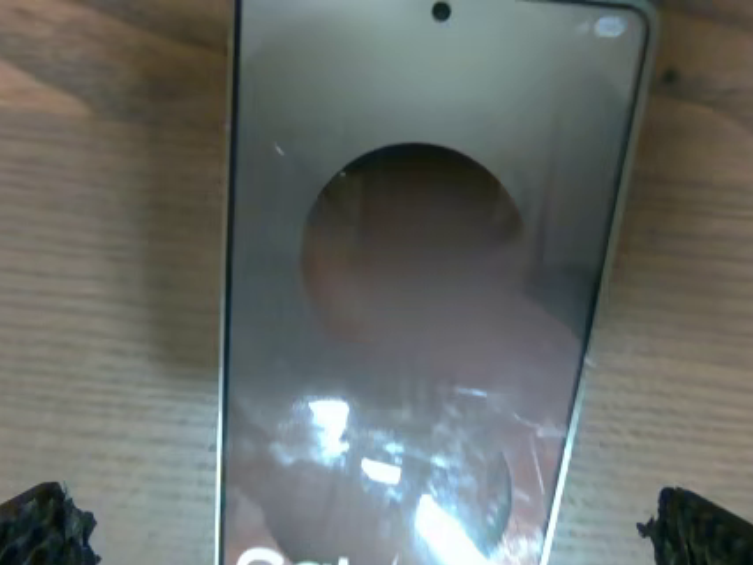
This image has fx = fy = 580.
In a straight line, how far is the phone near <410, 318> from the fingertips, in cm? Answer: 4.2 centimeters
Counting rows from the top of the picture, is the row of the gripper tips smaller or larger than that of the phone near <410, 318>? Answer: larger
